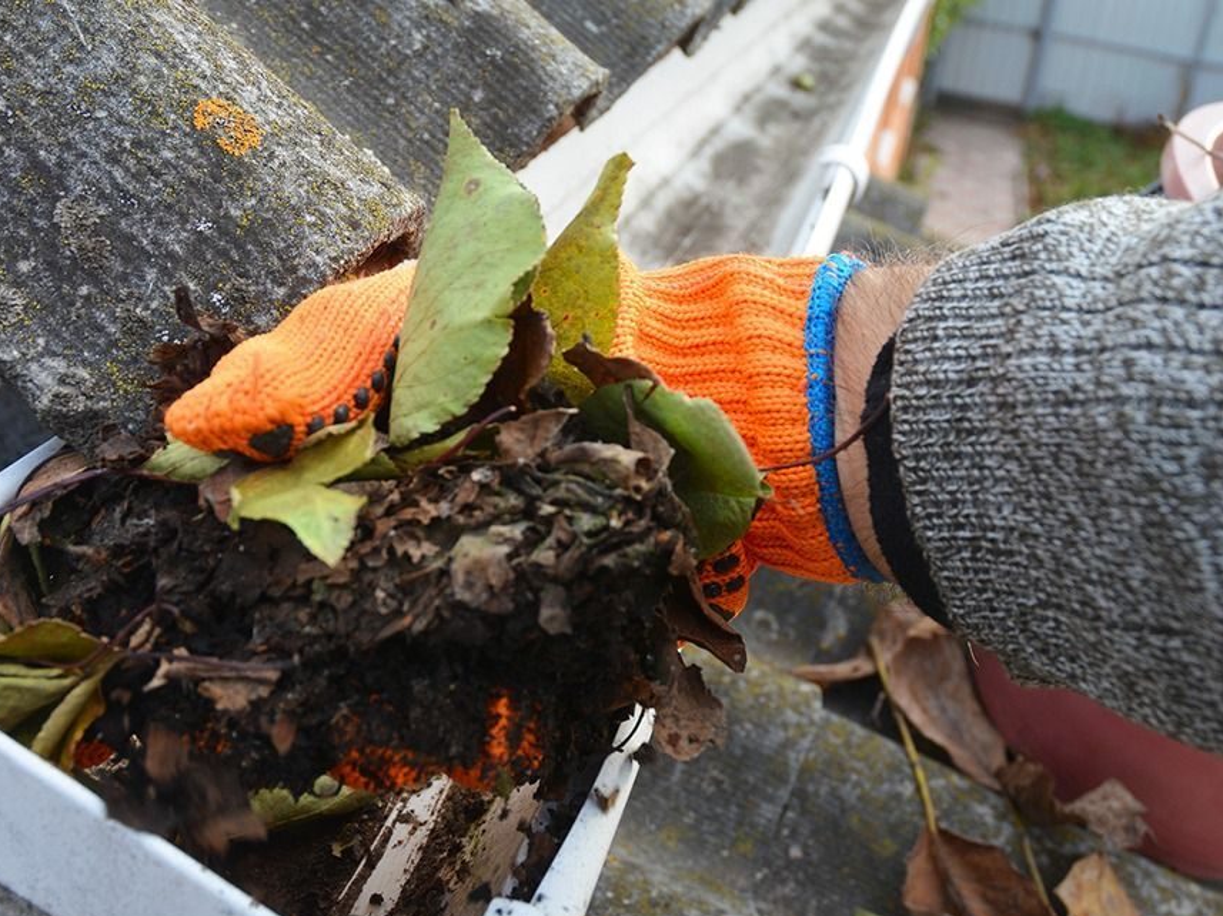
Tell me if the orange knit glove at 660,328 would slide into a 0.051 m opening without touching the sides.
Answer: nope
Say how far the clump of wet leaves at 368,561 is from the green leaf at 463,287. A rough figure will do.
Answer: approximately 6 cm
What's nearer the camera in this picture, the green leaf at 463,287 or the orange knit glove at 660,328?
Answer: the green leaf
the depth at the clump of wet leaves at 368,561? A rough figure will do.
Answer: approximately 33 cm
